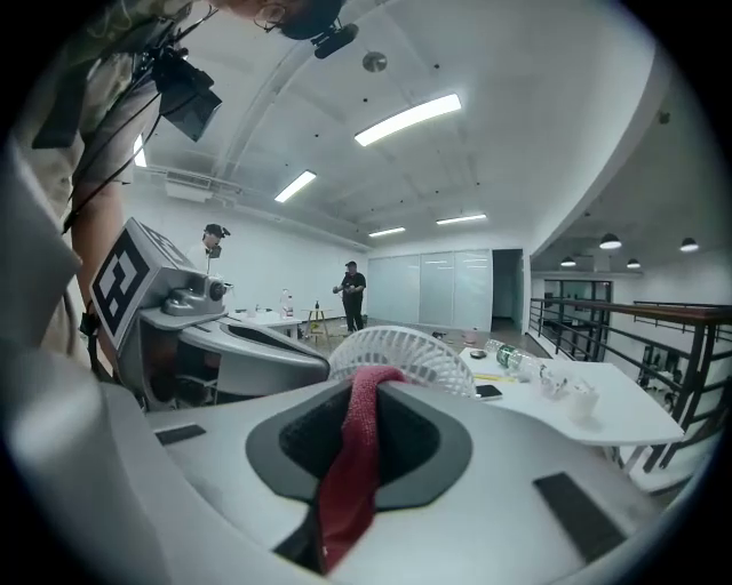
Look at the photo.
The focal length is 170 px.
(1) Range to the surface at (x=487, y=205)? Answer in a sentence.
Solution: The camera's distance to the surface at (x=487, y=205) comes out to 3.74 m.
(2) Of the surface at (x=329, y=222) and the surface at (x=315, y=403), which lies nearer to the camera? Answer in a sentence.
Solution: Comparing the surface at (x=329, y=222) and the surface at (x=315, y=403), the smaller distance from the camera belongs to the surface at (x=315, y=403).
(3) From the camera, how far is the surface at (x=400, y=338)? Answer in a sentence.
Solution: The range from the camera to the surface at (x=400, y=338) is 0.13 m.
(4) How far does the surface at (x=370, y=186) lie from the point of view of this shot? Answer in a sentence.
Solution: From the lens, the surface at (x=370, y=186) is about 3.77 m away.
